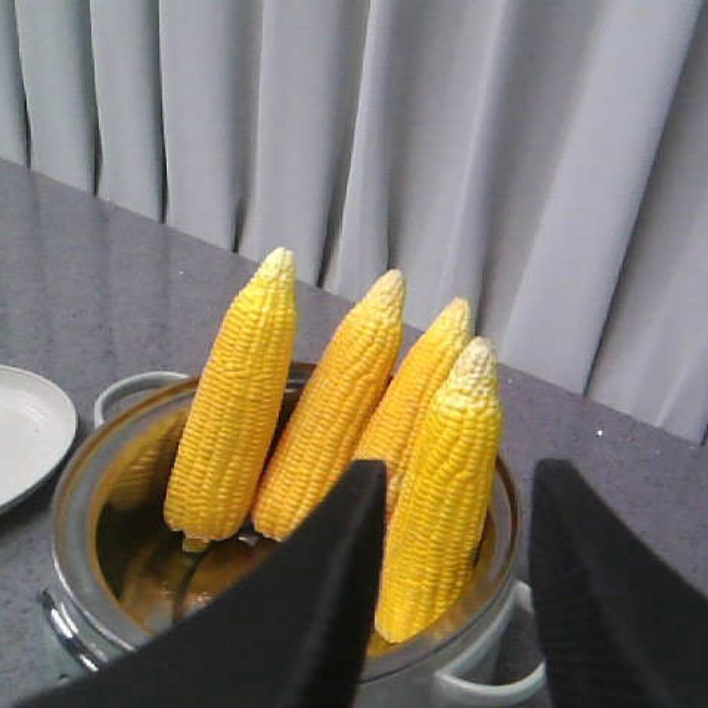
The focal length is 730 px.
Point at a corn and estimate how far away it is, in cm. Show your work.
Position in the image: (435, 531)
Endpoints: (404, 481), (487, 503)
Size in pixels = √((487 − 404)² + (503 − 481)²) = 86 px
True size ≈ 4.5 cm
Distance from the camera = focal length × true size ÷ size in pixels = 730 × 4.5 ÷ 86 = 38.2 cm
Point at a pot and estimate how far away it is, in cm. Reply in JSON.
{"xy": [127, 583], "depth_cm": 41.1}
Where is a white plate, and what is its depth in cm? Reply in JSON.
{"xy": [31, 413], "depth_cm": 57.9}
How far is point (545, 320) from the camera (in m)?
0.747
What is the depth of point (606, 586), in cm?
8.0
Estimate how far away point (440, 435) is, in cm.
36.9
